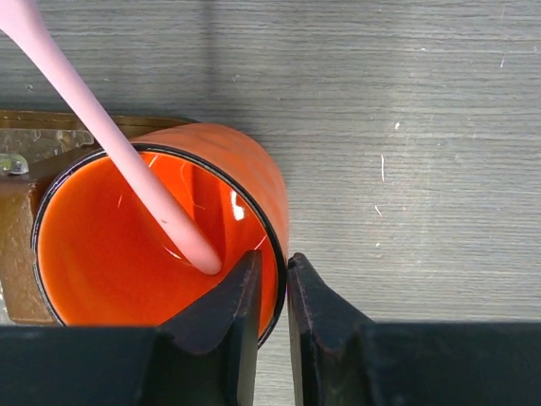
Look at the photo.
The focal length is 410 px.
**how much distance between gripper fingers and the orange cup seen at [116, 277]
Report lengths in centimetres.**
Close to 6.6 cm.

